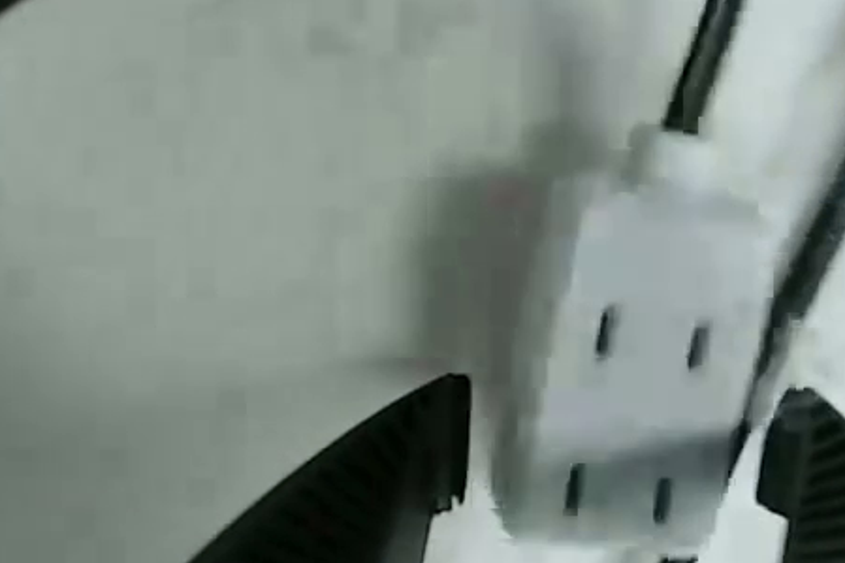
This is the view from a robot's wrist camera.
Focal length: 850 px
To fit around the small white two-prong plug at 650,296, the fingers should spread 33 mm.
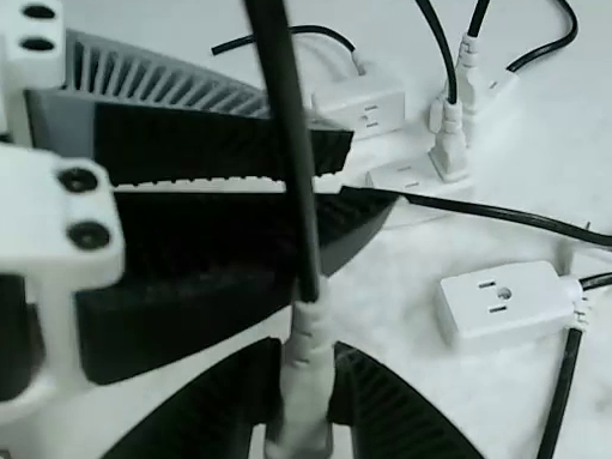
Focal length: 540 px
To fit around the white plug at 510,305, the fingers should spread 31 mm.
